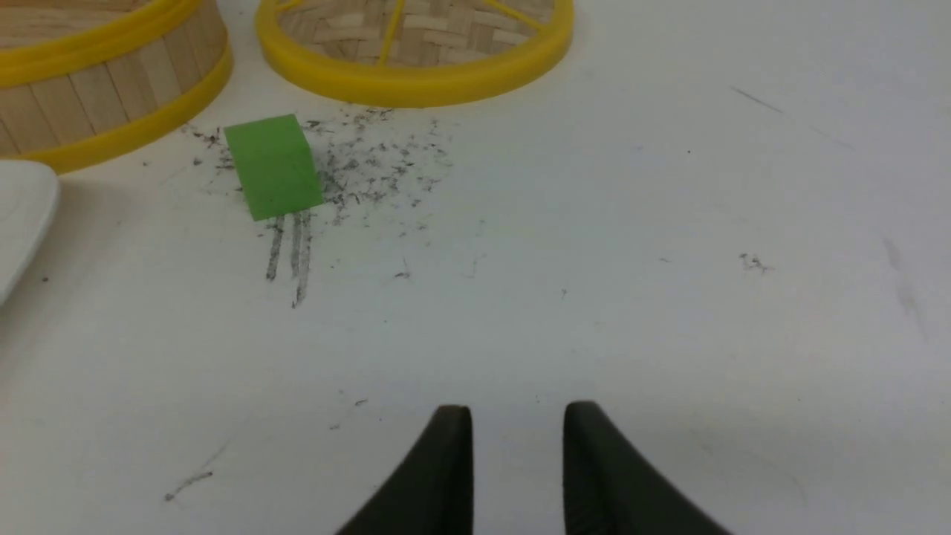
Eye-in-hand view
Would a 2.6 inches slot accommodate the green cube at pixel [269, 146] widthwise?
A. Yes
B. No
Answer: A
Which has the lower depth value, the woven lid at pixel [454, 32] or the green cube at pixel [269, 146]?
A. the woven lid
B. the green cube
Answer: B
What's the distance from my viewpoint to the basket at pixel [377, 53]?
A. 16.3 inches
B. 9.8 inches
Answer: A
